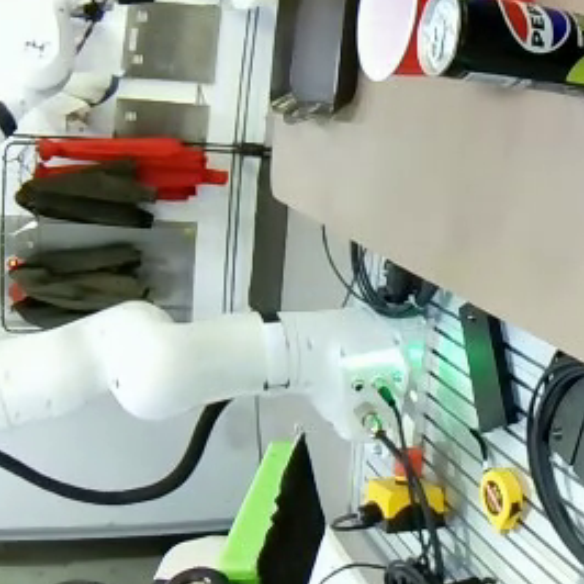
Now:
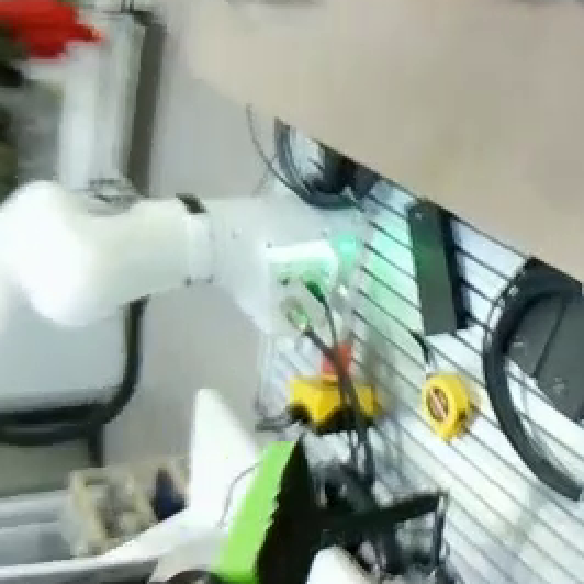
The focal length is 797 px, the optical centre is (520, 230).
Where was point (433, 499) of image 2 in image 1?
[481, 582]
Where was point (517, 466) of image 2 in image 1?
[564, 555]
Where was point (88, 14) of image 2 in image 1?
[213, 155]
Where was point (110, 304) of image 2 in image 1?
[191, 400]
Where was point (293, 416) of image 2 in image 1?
[368, 515]
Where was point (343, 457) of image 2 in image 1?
[415, 554]
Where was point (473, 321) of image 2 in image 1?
[520, 414]
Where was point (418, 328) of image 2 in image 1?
[475, 425]
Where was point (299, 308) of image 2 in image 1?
[373, 412]
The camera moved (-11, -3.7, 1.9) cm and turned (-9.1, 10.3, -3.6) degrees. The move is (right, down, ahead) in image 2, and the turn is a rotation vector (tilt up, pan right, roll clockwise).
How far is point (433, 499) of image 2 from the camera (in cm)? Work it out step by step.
Match in image 1: (481, 582)
Lens distortion: too large to triangulate
Estimated depth ~ 74.6 cm
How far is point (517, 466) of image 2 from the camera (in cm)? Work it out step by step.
Match in image 1: (564, 555)
Lens distortion: too large to triangulate
Estimated depth ~ 78.1 cm
